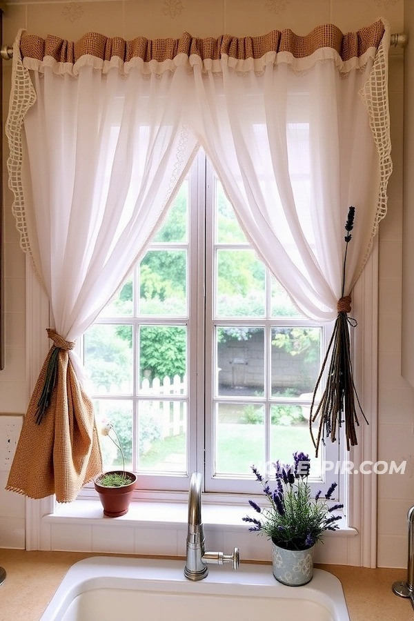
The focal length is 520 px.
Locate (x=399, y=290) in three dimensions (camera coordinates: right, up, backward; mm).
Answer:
(580, 61, -1562)

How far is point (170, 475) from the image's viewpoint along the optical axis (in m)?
1.75

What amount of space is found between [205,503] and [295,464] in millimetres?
372

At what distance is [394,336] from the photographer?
1562mm

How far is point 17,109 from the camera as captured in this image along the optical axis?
5.14 feet

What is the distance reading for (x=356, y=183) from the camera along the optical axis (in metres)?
1.50

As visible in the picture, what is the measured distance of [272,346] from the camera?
171cm

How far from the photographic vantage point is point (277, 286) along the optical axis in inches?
67.1

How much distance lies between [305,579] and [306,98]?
4.56ft

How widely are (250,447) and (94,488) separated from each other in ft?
1.82

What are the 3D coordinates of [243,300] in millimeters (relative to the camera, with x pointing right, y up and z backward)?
(121, 33, -1721)

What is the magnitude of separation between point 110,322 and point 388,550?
113 cm

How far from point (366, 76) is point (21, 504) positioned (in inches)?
66.3

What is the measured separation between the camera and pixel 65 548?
5.49ft

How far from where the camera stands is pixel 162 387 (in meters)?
1.75

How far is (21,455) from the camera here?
1557 mm

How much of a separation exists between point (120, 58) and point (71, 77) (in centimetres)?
17

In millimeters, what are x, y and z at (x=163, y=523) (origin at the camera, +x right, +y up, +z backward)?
(-137, -666, -1617)
